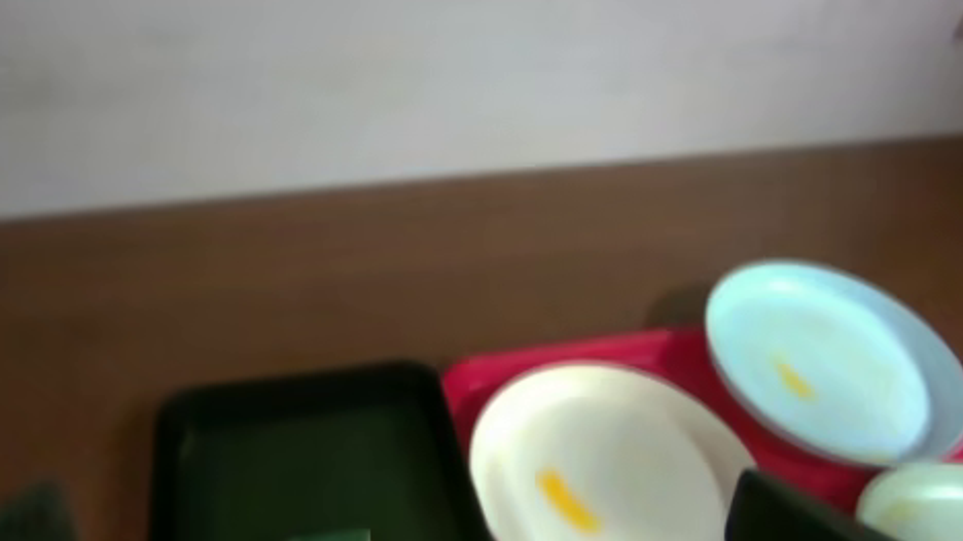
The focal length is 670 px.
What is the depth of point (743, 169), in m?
0.773
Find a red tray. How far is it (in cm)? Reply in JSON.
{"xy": [661, 352], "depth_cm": 53.4}
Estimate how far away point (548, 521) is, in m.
0.420
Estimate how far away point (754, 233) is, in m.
0.676
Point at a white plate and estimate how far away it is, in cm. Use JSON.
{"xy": [612, 461], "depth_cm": 45.6}
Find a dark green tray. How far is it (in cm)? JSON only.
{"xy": [317, 451], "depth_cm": 45.6}
